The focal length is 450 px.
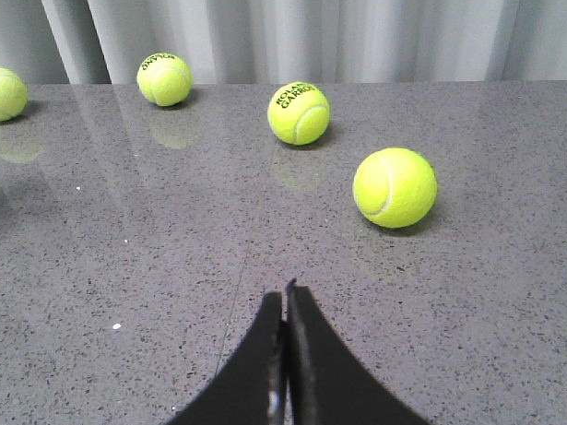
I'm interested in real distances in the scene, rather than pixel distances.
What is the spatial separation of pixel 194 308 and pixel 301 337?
255 mm

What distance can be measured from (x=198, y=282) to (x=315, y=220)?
4.57 inches

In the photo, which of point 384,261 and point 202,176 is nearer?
point 384,261

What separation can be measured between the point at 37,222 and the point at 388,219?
316mm

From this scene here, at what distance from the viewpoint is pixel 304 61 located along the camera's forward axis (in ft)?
2.099

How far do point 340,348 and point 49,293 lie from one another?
328mm

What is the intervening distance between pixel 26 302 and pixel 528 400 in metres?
0.344

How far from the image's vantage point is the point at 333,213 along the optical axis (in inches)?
16.06

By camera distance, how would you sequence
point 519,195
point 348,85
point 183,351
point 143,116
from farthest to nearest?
point 348,85 > point 143,116 > point 519,195 > point 183,351

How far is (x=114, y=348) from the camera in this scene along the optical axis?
308mm

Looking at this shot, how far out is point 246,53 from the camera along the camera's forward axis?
657 millimetres

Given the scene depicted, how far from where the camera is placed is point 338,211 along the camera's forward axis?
1.345ft

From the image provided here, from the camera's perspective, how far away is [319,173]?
460mm

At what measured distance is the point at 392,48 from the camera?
614 mm

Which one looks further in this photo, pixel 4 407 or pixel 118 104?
pixel 118 104

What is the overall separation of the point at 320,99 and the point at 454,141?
154 mm

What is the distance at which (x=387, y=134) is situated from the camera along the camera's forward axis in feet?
1.690

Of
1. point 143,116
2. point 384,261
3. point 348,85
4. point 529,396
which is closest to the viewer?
point 529,396

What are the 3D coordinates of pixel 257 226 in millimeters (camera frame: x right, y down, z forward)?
(-23, 12, 400)

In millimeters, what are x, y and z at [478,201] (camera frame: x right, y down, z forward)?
(175, -10, 412)

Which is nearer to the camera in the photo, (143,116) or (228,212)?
(228,212)

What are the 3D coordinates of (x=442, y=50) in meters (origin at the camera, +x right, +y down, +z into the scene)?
(0.217, -0.222, 0.621)

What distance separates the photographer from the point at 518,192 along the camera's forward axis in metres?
0.418
